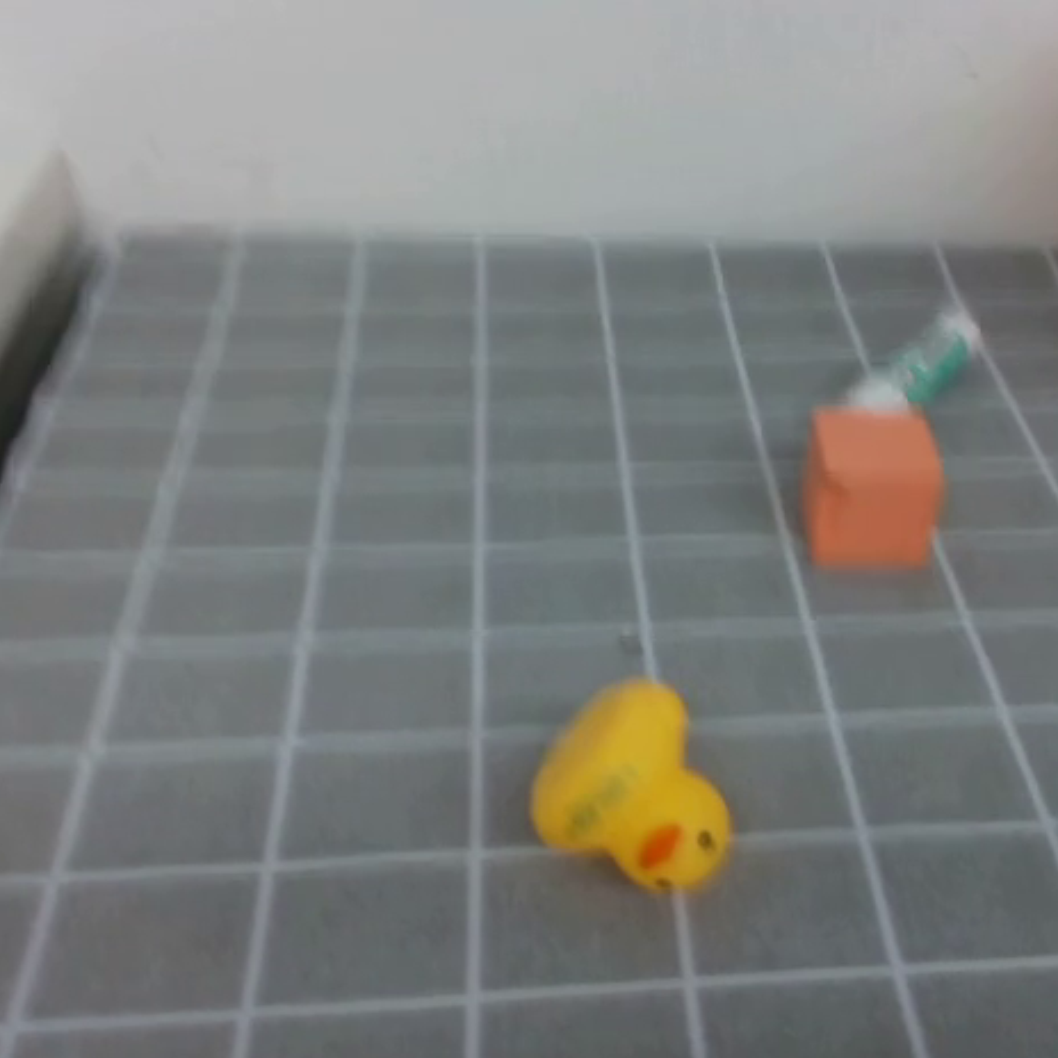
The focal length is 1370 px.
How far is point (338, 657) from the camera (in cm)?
39.6
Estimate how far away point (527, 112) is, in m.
0.579
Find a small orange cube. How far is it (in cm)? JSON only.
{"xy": [874, 484], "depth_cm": 42.3}
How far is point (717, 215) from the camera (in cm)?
61.4
